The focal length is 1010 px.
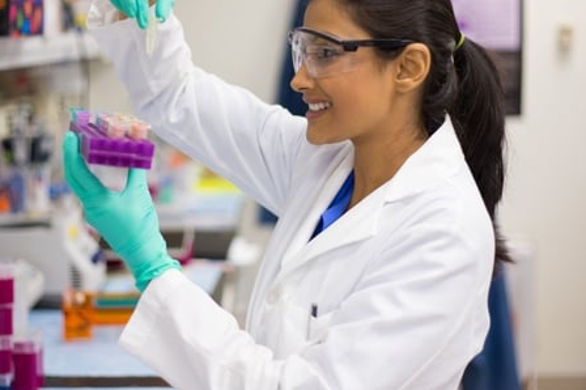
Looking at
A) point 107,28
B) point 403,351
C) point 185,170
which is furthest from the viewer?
point 185,170

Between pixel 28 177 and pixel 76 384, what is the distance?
128 cm

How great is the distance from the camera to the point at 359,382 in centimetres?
142

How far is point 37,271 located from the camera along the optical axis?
8.89ft

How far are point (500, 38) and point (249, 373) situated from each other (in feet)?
13.1

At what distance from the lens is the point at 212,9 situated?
5.06 m

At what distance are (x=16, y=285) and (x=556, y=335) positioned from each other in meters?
3.74

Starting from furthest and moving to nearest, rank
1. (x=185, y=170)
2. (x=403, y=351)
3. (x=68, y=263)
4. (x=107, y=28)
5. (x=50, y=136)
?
(x=185, y=170), (x=50, y=136), (x=68, y=263), (x=107, y=28), (x=403, y=351)

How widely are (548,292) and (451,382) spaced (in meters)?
3.85

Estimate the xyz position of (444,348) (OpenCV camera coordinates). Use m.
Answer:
(0.22, 0.23, 1.50)

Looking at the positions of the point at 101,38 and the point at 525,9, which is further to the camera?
the point at 525,9

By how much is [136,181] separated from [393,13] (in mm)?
498

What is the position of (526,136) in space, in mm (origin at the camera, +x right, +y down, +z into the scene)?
(1177, -295, 5149)

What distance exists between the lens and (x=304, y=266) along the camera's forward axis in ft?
5.52

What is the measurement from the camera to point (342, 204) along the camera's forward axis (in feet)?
6.09

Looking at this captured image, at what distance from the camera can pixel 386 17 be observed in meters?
1.64

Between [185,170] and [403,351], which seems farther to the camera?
[185,170]

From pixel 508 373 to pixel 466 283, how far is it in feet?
8.29

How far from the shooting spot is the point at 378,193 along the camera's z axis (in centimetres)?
166

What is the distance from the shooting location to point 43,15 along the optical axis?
2.62 meters

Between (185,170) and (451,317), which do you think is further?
(185,170)

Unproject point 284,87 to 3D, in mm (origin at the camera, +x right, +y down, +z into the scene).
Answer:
(-42, -536, 5001)

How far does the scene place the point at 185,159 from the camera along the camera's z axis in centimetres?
493
